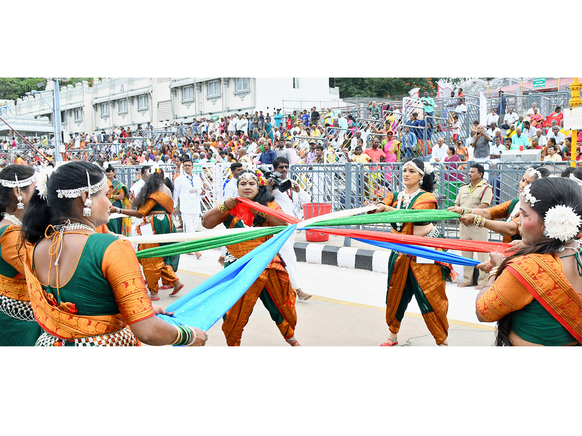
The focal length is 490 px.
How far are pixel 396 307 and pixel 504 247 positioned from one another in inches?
49.0

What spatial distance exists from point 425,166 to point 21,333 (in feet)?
11.2

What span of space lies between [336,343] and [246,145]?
15.5m

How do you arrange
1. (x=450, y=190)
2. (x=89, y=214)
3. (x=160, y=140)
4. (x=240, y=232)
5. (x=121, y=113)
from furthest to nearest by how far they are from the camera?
(x=121, y=113) > (x=160, y=140) > (x=450, y=190) > (x=240, y=232) > (x=89, y=214)

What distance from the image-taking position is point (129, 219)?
8.84 m

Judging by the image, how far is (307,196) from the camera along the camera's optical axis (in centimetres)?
658

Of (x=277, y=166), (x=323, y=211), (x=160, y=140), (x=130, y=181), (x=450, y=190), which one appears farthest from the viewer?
(x=160, y=140)

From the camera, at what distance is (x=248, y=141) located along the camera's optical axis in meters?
20.0

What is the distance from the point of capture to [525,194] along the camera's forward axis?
2.30 metres

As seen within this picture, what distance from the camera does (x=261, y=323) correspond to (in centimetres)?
532

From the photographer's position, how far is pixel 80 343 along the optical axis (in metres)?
2.14

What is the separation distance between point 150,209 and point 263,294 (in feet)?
9.73

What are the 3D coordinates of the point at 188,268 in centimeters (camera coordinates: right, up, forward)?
(-171, -83, 820)

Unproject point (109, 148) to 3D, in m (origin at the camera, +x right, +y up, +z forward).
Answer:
(-10.51, 4.04, 28.61)

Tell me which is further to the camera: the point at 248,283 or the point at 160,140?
the point at 160,140

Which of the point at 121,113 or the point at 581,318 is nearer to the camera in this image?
the point at 581,318

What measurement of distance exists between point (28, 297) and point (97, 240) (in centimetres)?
108

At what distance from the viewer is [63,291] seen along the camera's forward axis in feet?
6.79

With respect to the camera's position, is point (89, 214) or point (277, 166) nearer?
point (89, 214)

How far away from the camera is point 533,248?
2.22 metres

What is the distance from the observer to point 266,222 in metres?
4.19

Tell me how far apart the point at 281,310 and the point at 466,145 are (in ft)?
40.5

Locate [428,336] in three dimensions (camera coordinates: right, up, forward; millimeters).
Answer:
(1337, -1158, 4797)
